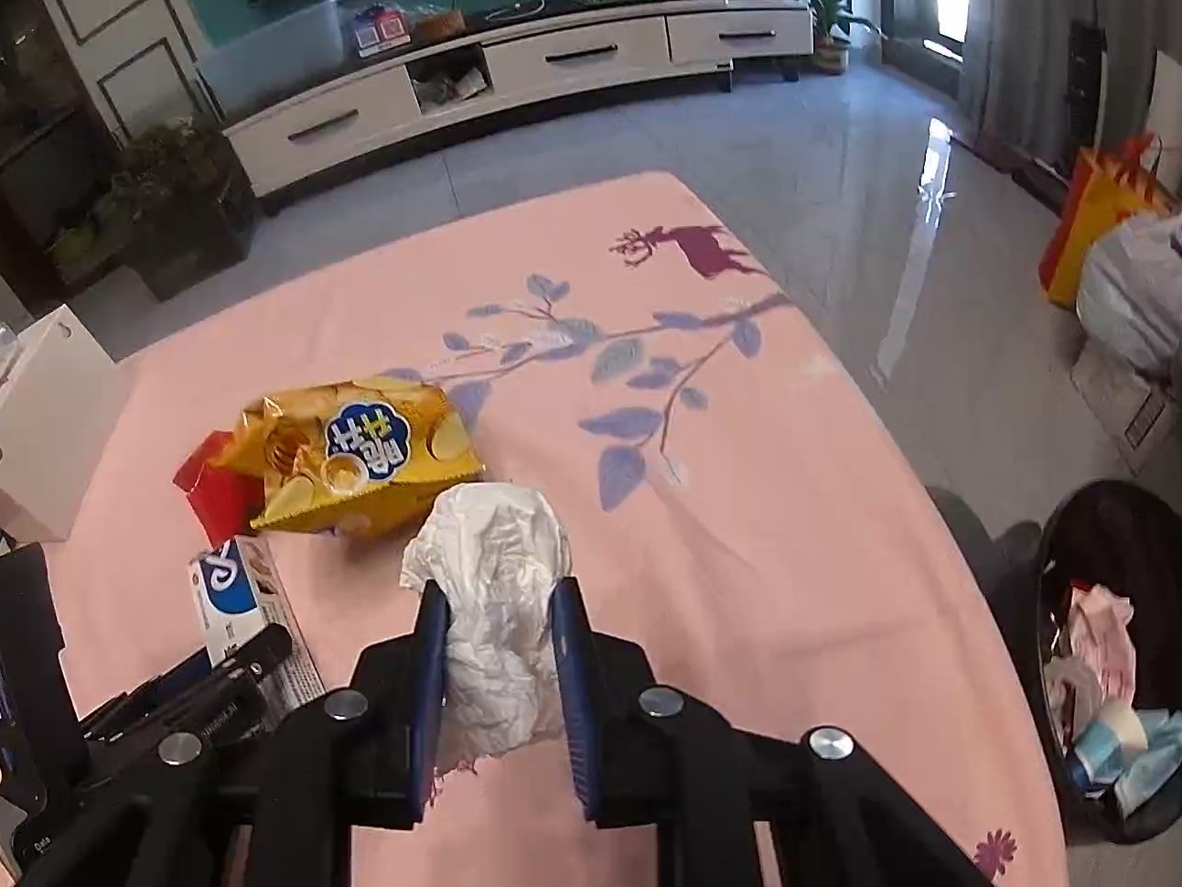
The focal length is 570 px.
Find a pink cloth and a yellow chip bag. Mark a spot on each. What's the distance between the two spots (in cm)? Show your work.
Pink cloth: at (750, 526), depth ≈ 26.1 cm
Yellow chip bag: at (354, 457), depth ≈ 26.5 cm
Gap in the image plane ≈ 19.7 cm
Depth gap = 26.5 − 26.1 = 0.4 cm
Total distance = √(gap in the image plane² + depth gap²) = √(19.7² + 0.4²) = 19.7 cm
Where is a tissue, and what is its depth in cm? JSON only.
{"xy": [491, 544], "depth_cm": 12.5}
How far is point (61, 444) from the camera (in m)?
0.382
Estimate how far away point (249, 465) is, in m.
0.279
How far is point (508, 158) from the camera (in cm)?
150.3
